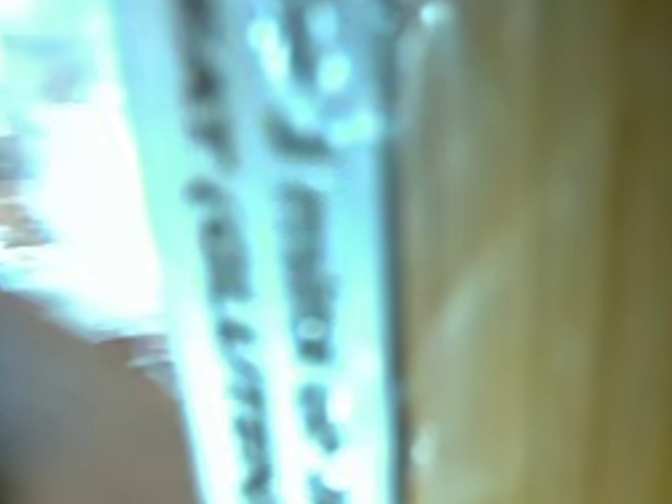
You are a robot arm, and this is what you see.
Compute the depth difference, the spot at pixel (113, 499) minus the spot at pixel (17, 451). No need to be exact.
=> -6 centimetres
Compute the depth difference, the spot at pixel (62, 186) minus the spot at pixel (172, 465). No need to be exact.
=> -9 centimetres
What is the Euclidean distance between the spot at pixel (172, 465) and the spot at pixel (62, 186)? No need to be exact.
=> 13 centimetres
